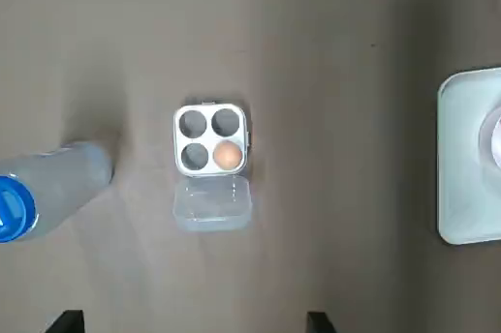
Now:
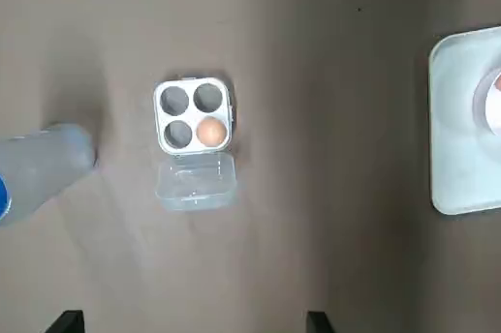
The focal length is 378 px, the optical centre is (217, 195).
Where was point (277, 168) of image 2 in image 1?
[288, 193]
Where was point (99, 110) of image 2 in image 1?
[119, 130]
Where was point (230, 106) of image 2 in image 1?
[246, 132]
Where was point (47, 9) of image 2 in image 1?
[76, 32]
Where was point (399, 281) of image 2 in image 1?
[404, 307]
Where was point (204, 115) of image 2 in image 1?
[221, 139]
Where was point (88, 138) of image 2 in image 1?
[107, 157]
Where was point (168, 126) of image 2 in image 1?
[185, 148]
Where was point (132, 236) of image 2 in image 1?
[143, 253]
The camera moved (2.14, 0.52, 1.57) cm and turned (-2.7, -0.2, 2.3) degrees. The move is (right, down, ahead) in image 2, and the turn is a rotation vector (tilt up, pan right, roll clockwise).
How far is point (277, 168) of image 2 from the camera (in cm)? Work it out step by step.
In image 1: (288, 193)
Lens distortion: small
Corrected for the turn = (288, 193) rotated by (2.7, 0.2, -2.3) degrees = (289, 172)
Shift in x = 289 - 277 = 12 px
Pixels from centre = 289 - 217 = 72 px
Depth = (focal length * move right - pixels from centre * move ahead) / shift = (378 * 2.14 - 72 * 1.57) / 12 = (808.92 - 113.04) / 12 = 695.88 / 12 = 58.0 cm
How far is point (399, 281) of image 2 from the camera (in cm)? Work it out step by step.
In image 1: (404, 307)
Lens distortion: small
Corrected for the turn = (404, 307) rotated by (2.7, 0.2, -2.3) degrees = (407, 281)
Shift in x = 407 - 399 = 8 px, too small to triangulate
Depth by eye ≈ 62.4 cm
